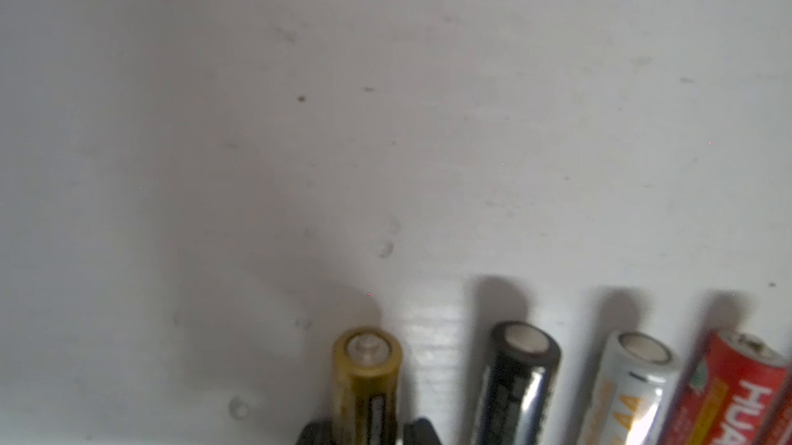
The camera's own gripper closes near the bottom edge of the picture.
Q1. how far the gold battery at (366, 414) from gripper fingers
Use millimeters. Answer in a sentence.
A1. Right now, the gold battery at (366, 414) is 20 mm from the gripper tips.

